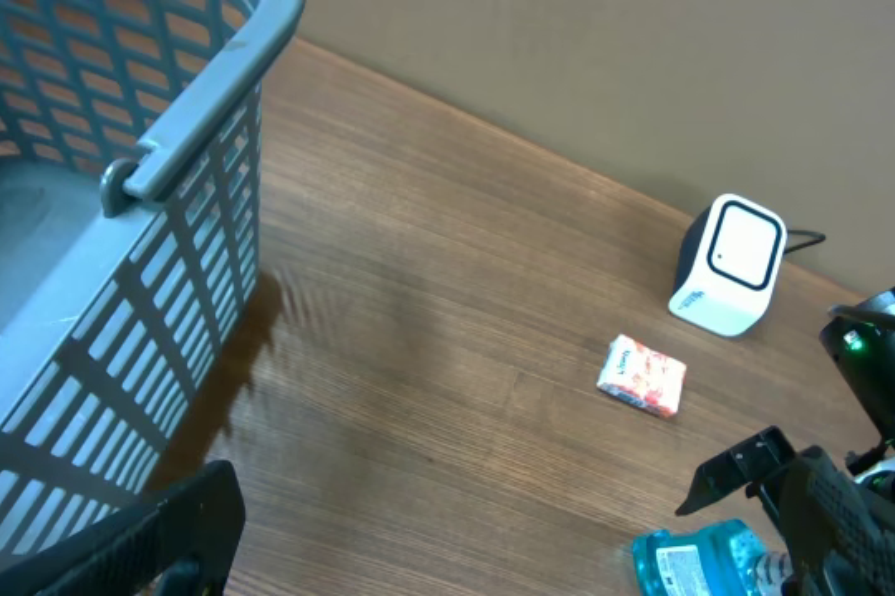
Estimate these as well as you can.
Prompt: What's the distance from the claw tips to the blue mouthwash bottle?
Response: 30.9 cm

